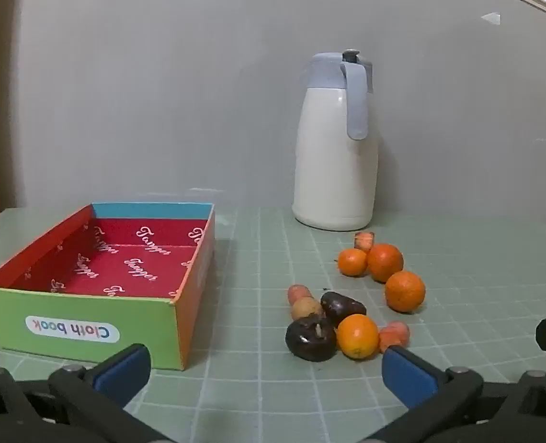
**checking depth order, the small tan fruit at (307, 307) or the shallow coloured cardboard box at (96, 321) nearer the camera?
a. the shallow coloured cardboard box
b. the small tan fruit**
a. the shallow coloured cardboard box

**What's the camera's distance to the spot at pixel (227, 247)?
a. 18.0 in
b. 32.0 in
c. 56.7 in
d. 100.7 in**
a. 18.0 in

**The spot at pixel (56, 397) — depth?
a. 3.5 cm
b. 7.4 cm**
b. 7.4 cm

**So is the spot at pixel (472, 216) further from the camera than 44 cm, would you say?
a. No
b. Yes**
b. Yes

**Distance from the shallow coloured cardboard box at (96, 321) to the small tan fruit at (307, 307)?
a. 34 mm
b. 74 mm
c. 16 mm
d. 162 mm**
d. 162 mm

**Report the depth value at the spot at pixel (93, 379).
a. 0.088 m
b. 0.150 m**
a. 0.088 m

